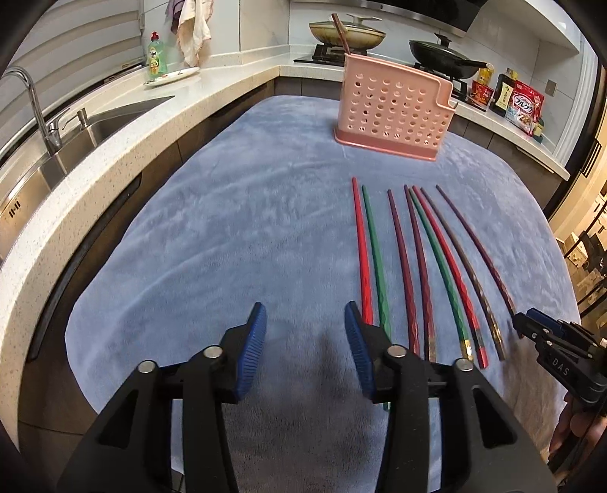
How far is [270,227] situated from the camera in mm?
224

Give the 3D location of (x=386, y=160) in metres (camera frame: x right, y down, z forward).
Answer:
(0.125, -0.132, 0.326)

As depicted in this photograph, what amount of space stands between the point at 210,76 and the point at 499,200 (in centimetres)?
75.5

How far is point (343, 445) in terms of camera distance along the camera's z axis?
0.374ft

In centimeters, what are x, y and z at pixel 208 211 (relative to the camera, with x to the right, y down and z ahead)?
(-10.2, -3.7, 23.2)

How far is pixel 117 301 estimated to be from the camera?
0.157m

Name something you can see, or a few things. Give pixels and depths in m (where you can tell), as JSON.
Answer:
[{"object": "sink", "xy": [45, 176]}, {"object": "pink perforated utensil holder", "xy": [394, 109], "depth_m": 0.280}, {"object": "blue cloth", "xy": [247, 227], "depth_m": 0.222}]

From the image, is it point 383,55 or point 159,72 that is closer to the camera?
point 159,72

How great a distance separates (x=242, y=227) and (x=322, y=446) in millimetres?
200

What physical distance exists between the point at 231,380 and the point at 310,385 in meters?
0.100

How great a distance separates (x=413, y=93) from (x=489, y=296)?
28.3 cm

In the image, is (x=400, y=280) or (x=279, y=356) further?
(x=400, y=280)

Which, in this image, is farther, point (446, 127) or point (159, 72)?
point (159, 72)

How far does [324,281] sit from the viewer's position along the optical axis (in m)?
0.192

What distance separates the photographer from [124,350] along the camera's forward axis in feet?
0.445

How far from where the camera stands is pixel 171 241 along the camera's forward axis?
20.5 cm

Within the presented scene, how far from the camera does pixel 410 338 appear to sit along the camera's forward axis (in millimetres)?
163

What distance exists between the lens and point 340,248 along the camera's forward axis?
0.215 m
